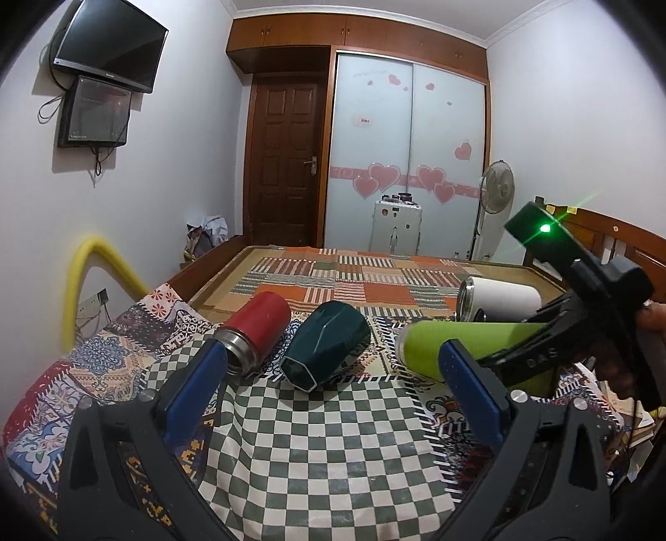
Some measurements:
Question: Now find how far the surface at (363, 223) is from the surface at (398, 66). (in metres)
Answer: 1.571 metres

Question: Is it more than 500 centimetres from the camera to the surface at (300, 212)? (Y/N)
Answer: N

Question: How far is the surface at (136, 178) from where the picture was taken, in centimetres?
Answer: 104.3 centimetres

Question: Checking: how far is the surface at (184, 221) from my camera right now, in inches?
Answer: 66.2 inches

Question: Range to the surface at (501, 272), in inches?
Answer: 52.0 inches

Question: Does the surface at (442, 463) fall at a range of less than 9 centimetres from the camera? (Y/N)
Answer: N

